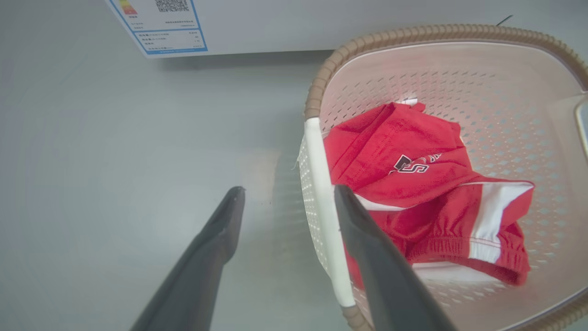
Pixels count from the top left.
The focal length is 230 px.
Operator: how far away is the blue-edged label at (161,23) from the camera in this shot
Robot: approximately 8.4 inches
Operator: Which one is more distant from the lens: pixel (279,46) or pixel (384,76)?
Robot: pixel (279,46)
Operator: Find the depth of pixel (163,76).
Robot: approximately 11.6 inches
